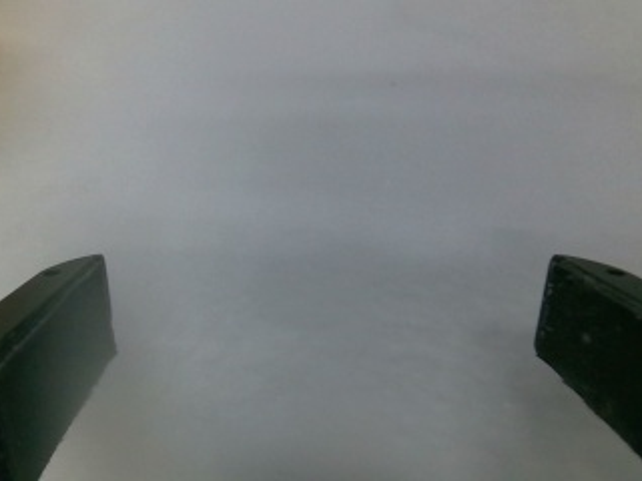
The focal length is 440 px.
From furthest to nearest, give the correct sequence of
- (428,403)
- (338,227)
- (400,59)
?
(400,59)
(338,227)
(428,403)

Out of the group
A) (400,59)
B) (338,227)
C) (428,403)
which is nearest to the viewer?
(428,403)

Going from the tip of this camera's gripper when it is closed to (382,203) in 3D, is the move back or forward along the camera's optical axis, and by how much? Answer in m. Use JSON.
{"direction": "forward", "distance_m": 0.024}

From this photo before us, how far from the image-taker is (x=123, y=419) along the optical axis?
118mm

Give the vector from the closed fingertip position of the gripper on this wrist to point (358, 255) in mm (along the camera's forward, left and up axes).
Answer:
(18, -12, 2)

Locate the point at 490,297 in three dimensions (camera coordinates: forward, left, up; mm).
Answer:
(124, -46, -16)

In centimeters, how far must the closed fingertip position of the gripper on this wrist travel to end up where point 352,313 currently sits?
2.1

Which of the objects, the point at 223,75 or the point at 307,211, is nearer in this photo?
the point at 307,211

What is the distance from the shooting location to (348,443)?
0.112 metres

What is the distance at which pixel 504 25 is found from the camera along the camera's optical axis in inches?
6.31

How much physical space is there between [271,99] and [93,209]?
0.074 m

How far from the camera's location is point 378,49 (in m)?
0.161

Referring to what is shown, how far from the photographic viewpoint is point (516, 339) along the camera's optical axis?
0.119 meters

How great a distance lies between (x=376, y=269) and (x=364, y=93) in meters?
0.065

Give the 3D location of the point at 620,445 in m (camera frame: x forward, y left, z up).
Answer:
(0.108, -0.070, -0.048)

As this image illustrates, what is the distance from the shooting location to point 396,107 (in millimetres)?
151

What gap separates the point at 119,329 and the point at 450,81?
0.445ft

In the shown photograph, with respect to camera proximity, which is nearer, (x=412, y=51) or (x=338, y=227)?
(x=338, y=227)

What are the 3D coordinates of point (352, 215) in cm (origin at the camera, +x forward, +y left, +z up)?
(13.7, -0.9, 0.8)

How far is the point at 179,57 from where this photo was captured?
0.170 meters

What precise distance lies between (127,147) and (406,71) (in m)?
0.104

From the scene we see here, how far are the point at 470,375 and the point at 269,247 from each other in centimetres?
6.6

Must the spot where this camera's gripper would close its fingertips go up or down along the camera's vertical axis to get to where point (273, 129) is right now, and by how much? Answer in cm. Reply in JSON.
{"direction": "up", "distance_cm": 4.5}

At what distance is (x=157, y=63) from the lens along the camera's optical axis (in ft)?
0.556

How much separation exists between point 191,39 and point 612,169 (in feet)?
0.511

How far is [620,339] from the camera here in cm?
7.4
